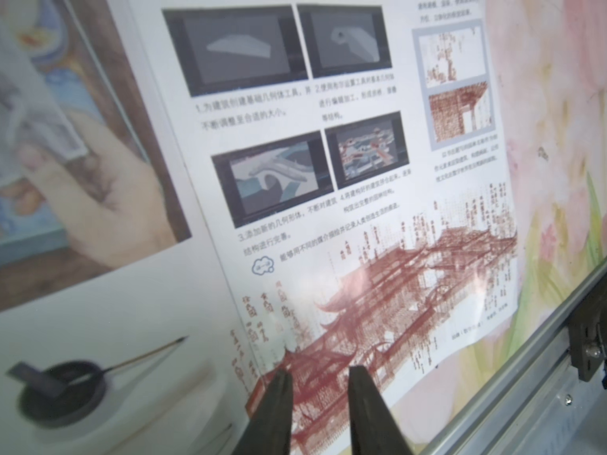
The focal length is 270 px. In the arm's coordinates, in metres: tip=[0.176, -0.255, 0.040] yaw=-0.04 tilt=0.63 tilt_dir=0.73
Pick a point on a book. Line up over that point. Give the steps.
Book: at (358, 164)
Spot straight below the gripper: (296, 352)
Error right in the image ≈ 0.029 m
Error up in the image ≈ 0.078 m
Image right, in the arm's axes = (cos(yaw), sin(yaw)) = (cos(-0.04), sin(-0.04)) = (0.999, -0.040)
Image up, in the arm's axes = (-sin(yaw), cos(yaw)) = (0.040, 0.999)
Move = error right × image right + error up × image up = 0.029 × (0.999, -0.040) + 0.078 × (0.040, 0.999) = (0.032, 0.077) m
New position = tip + move = (0.176, -0.255) + (0.032, 0.077) = (0.208, -0.178) m
Distance to move = √(0.032² + 0.077²) = 0.083 m
Lined up already (within 0.02 m)? 0.083 ≥ 0.02, so no
